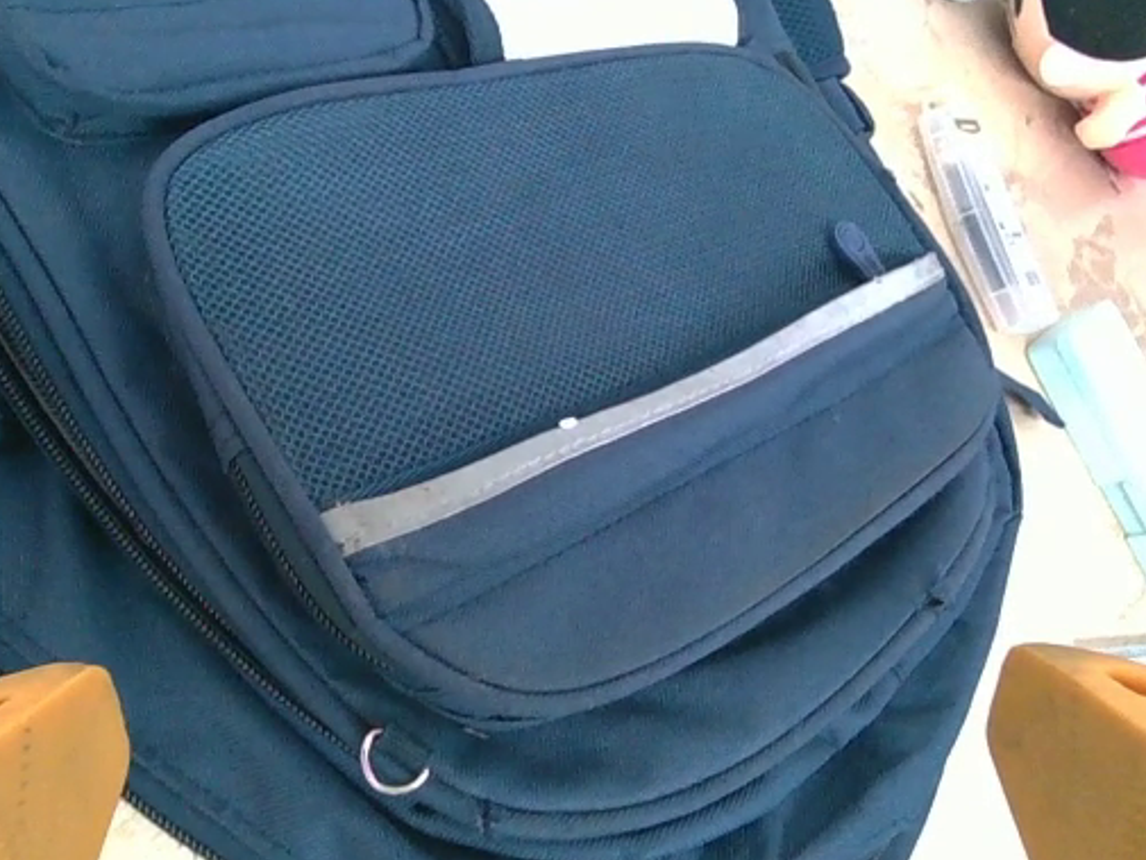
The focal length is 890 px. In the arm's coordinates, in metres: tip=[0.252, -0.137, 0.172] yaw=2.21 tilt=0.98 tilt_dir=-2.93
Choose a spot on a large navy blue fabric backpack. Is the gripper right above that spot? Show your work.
Large navy blue fabric backpack: at (398, 327)
Where the gripper would land: (248, 726)
Gap right in the picture: about 0.011 m
Gap up in the picture: about 0.082 m
Picture right, in the arm's axes = (cos(yaw), sin(yaw)) = (cos(2.21), sin(2.21)) = (-0.597, 0.803)
Picture up, in the arm's axes = (-sin(yaw), cos(yaw)) = (-0.803, -0.597)
Move = gap right * picture right + gap up * picture up = 0.011 * (-0.597, 0.803) + 0.082 * (-0.803, -0.597) = (-0.072, -0.040) m
Target = tip + move = (0.252, -0.137) + (-0.072, -0.040) = (0.180, -0.177) m
Distance to move = sqrt((-0.072)^2 + (-0.040)^2) = 0.082 m
Lined up (within 0.02 m)? 0.082 >= 0.02, so no
